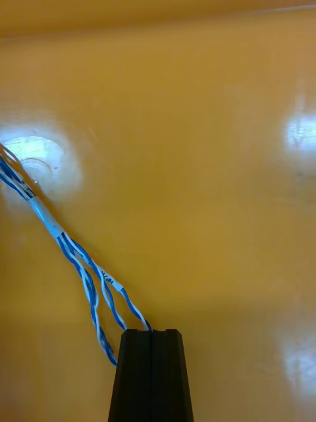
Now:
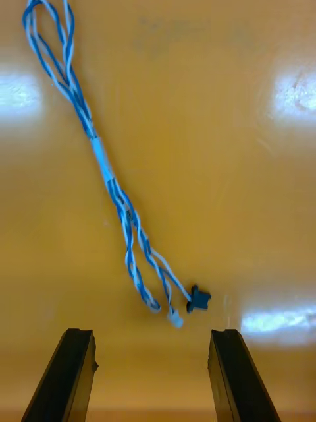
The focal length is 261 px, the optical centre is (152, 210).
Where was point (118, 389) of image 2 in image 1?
out of view
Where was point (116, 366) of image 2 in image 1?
out of view
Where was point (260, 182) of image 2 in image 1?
out of view
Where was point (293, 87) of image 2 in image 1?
out of view
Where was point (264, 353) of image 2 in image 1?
out of view
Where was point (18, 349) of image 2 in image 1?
out of view
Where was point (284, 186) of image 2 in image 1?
out of view
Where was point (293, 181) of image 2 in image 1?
out of view
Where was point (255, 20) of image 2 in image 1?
out of view
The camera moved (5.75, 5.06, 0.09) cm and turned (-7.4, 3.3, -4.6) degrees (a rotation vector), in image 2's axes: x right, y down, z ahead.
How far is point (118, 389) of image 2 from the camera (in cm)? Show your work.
Same point in image 1: out of view, so can't triangulate
Depth ≈ 15.5 cm
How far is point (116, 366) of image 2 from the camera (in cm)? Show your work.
Same point in image 1: out of view, so can't triangulate
Depth ≈ 15.0 cm
